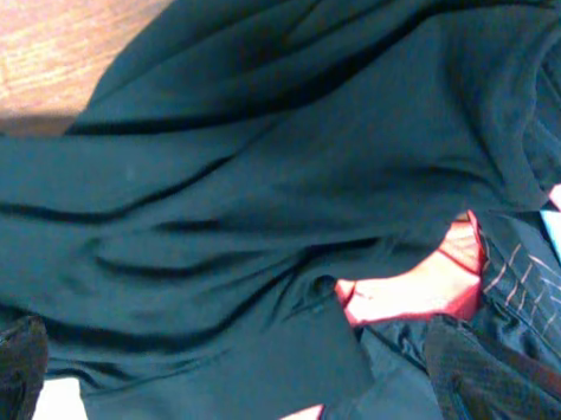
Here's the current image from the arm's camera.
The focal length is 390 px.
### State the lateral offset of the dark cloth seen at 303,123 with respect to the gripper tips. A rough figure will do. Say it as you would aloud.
forty-nine millimetres to the right

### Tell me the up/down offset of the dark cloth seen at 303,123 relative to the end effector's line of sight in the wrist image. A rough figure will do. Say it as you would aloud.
ten millimetres up

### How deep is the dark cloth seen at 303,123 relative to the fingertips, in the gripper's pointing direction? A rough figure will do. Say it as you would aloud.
two hundred four millimetres

